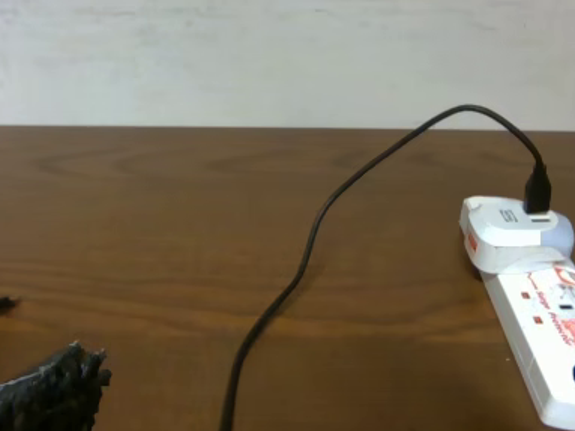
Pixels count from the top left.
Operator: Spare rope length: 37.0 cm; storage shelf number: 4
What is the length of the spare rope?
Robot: The spare rope is 37.0 cm long.
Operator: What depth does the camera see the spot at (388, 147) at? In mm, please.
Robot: about 553 mm
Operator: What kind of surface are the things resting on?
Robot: They are resting on a brown wood-grain surface.
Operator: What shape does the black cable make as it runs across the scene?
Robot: A long S-like curve
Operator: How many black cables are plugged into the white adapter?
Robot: One
